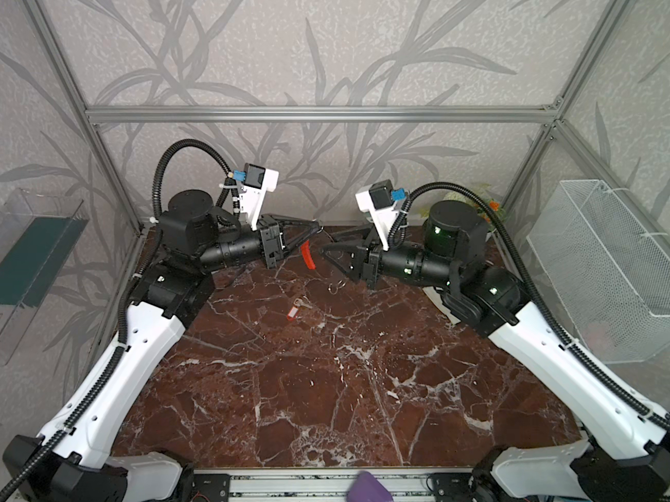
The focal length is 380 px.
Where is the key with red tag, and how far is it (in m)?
(298, 303), 1.050 m
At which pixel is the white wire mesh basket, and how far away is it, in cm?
(632, 312), 63.1 cm
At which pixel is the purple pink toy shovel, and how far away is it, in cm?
(368, 498), 73.6 cm
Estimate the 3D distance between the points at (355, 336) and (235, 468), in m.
0.413
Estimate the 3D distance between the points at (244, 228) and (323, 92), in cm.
56.1
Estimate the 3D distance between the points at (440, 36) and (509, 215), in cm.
62.4
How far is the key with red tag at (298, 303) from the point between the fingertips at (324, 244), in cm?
46.8
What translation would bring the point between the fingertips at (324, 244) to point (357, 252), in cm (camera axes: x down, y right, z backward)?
1.5, 4.4, 6.4
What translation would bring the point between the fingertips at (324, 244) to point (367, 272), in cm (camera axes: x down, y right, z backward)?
4.3, 5.6, 7.0
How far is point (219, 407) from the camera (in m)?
0.865
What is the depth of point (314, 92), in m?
0.955
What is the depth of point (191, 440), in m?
0.822
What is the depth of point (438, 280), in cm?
52.7
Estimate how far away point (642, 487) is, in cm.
39.0
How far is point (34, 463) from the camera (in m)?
0.370
